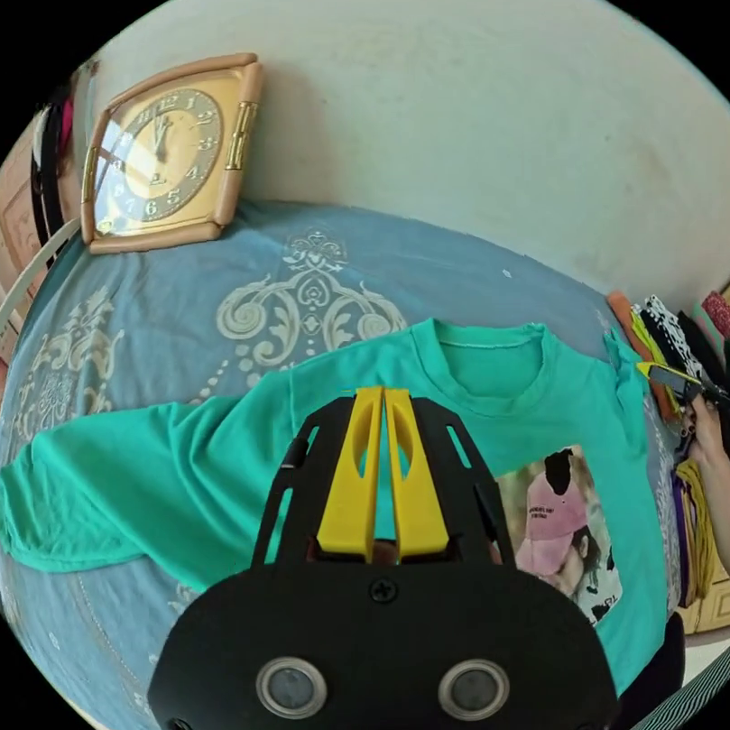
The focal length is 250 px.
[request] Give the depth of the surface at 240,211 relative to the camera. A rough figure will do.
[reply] approximately 49 cm
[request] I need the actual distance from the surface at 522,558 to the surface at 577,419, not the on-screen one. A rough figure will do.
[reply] approximately 27 cm
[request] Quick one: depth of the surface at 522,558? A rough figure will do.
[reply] approximately 21 cm
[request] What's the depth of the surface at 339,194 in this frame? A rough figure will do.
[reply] approximately 56 cm
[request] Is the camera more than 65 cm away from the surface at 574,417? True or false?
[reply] false
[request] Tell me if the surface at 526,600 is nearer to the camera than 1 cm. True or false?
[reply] false
